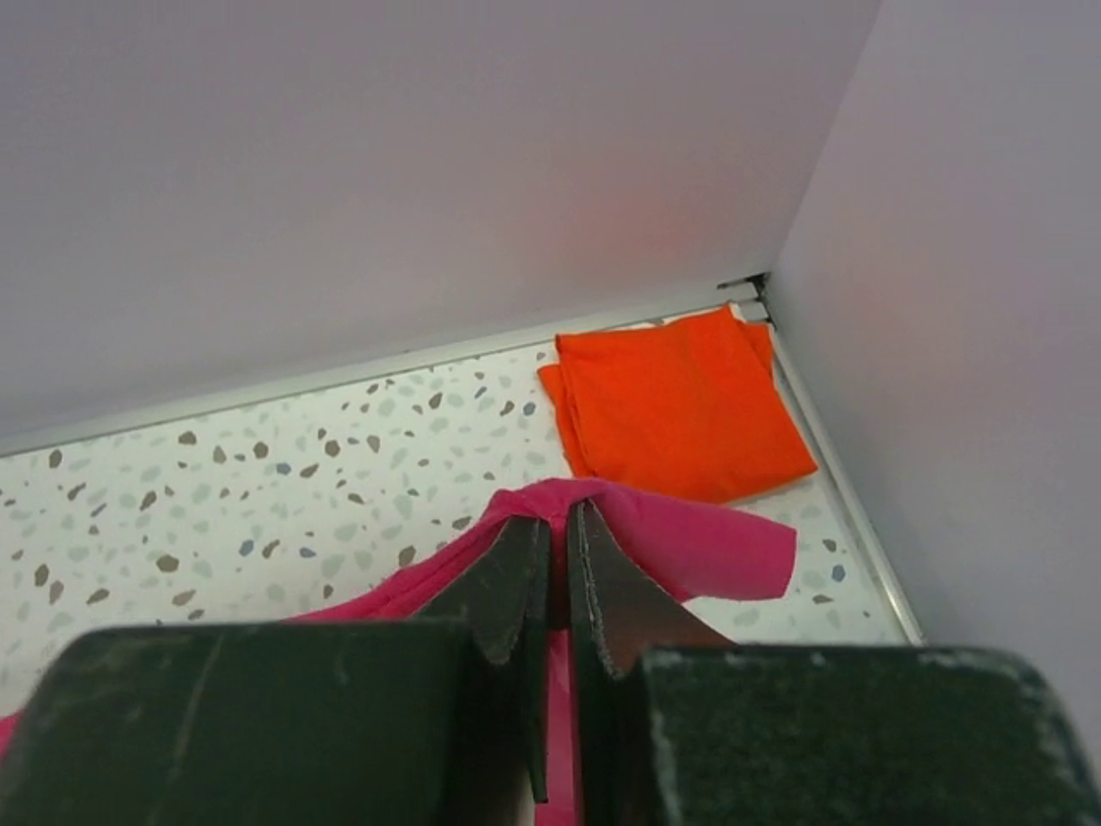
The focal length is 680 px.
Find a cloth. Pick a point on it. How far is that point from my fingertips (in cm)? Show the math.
Where the fingertips would meet: at (557, 505), depth ≈ 14.9 cm
Cloth: at (671, 408), depth ≈ 64.2 cm
Ahead = object depth - fingertip depth = 64.2 - 14.9 = 49.3 cm
Right of the fingertips ≈ 10.3 cm
Down from the fingertips ≈ -3.2 cm
Distance = sqrt(ahead^2 + right^2 + down^2) = sqrt(49.3^2 + 10.3^2 + (-3.2)^2) = 50.5 cm
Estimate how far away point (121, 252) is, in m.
0.53
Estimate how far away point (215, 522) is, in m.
0.63
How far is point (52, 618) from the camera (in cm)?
58.9
